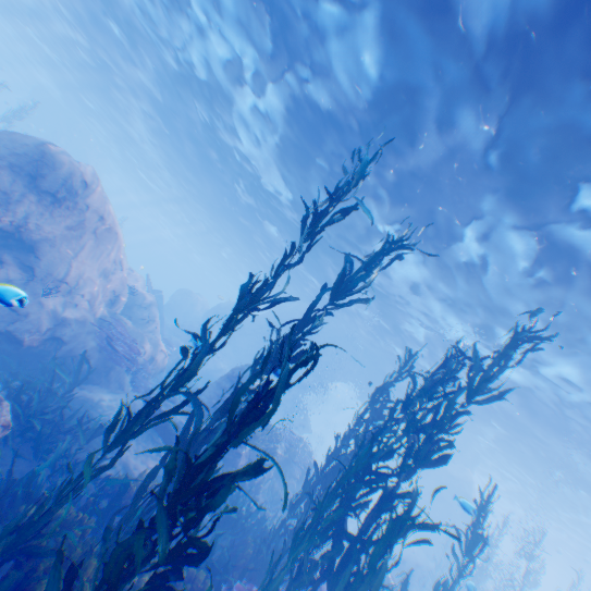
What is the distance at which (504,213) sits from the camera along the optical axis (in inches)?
416

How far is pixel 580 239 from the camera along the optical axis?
31.0 ft

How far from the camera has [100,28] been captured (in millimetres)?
20574

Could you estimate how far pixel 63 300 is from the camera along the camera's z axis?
39.4 ft

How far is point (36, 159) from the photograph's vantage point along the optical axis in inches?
430

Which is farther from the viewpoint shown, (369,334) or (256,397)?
(369,334)

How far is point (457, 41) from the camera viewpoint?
315 inches

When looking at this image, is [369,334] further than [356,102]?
Yes

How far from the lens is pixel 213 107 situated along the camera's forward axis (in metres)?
18.2

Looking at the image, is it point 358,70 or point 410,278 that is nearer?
point 358,70

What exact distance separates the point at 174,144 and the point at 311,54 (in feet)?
60.1

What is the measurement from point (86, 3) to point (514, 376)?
99.2ft

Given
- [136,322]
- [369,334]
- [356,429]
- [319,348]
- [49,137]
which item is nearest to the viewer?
[356,429]

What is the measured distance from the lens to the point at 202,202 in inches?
1306

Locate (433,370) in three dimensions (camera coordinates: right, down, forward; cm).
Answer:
(307, 166, 758)

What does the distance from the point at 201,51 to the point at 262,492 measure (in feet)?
62.7

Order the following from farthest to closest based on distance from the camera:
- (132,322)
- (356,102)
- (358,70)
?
(132,322) > (356,102) > (358,70)

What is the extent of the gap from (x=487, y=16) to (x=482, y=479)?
45.3 m

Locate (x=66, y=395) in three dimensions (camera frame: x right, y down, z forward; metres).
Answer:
(-6.50, 2.86, 10.19)

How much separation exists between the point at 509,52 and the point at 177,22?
1375 centimetres

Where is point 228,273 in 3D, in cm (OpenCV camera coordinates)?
(-1004, -326, 5277)

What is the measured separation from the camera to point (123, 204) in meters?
77.3

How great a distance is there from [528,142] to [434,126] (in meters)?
2.57
